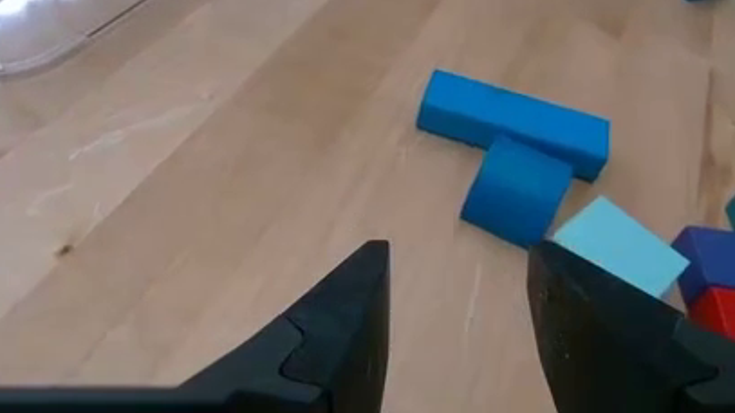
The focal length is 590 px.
Operator: Between the light-blue cube near (618,247) and the blue bar near (513,127), how far is it in cm? Just the number.
Robot: 6.2
Operator: What's the 3D distance point (83,251) to point (241,365) in cm? Just the number.
Robot: 14.2
Operator: Q: distance between point (291,35) and point (132,152) in cm? Just the number.
Robot: 9.3
